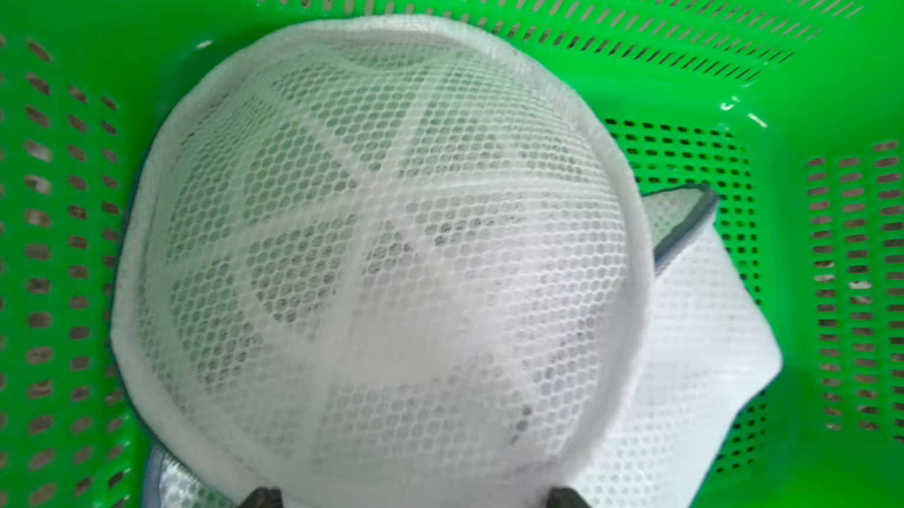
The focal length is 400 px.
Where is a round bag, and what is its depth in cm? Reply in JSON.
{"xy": [381, 272], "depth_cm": 9.4}
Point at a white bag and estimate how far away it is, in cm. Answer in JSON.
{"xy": [707, 358], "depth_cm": 12.6}
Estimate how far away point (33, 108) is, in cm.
8.7
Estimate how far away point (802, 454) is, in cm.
21.1
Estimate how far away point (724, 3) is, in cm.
14.4
